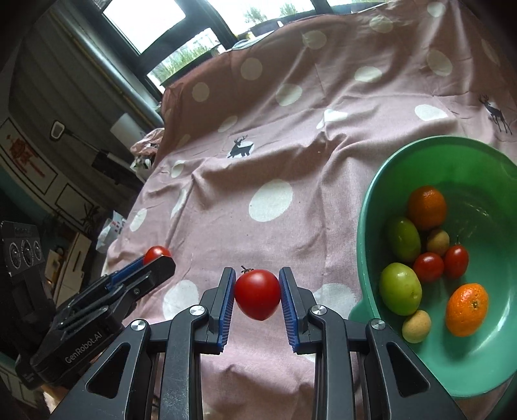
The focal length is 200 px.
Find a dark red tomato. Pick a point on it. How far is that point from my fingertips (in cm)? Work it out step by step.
Where the fingertips would meet: at (259, 276), depth ≈ 12.9 cm
Dark red tomato: at (257, 289), depth ≈ 10.3 cm
Ahead = object depth - fingertip depth = 10.3 - 12.9 = -2.6 cm
Right of the fingertips ≈ -0.1 cm
Down from the fingertips ≈ 0.0 cm
Distance = √(ahead² + right² + down²) = √((-2.6)² + (-0.1)² + 0.0²) = 2.6 cm
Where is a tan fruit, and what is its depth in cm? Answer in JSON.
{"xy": [410, 334], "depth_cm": 10.1}
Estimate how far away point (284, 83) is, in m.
0.407
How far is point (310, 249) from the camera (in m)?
0.205
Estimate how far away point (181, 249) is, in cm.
31.2
